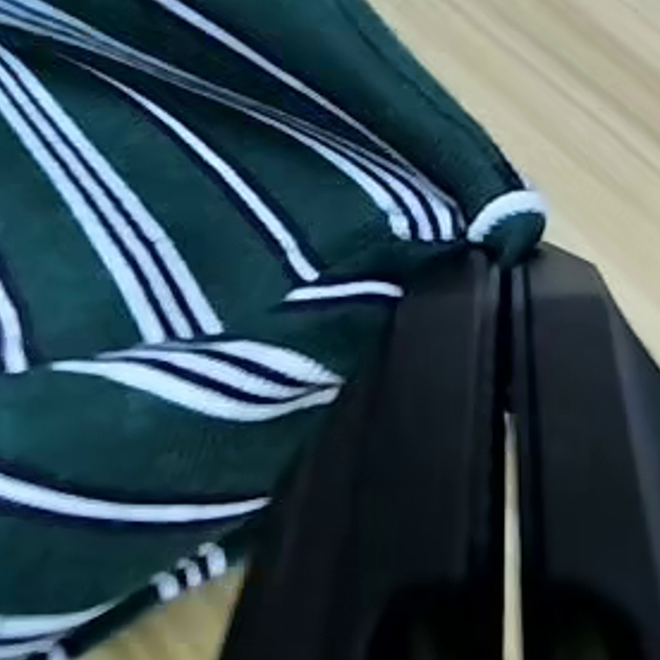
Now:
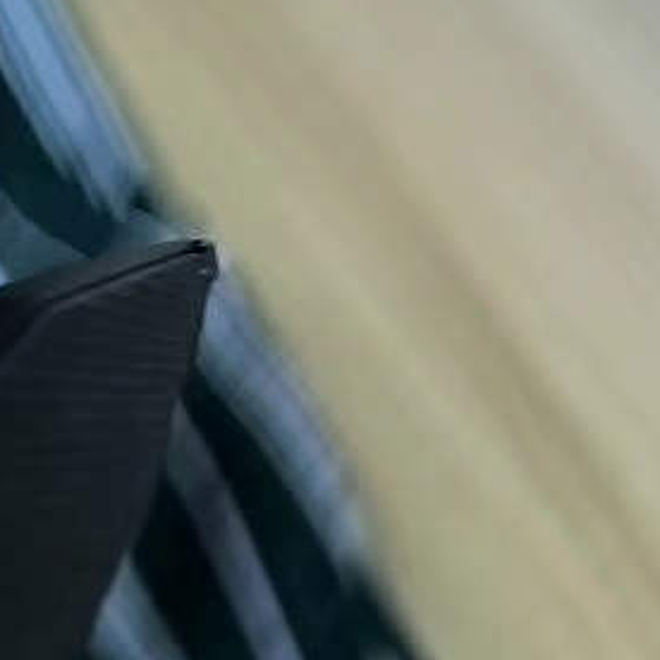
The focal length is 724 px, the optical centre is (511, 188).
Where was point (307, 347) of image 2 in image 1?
[491, 122]
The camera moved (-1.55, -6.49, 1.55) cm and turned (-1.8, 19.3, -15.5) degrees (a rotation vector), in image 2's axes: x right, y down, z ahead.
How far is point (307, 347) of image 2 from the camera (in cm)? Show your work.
In image 1: (491, 122)
Lens distortion: small
Without the rotation = (491, 122) rotated by (1.8, -19.3, 15.5) degrees = (261, 56)
Disparity in y = 56 - 347 = -291 px
Pixels from centre = 56 - 188 = -132 px
Depth = (focal length * move down - pixels from centre * move ahead) / disparity = (724 * (-6.49) - (-132) * 1.55) / (-291) = (-4698.76 - (-204.6)) / (-291) = -4494.16 / (-291) = 15.4 cm
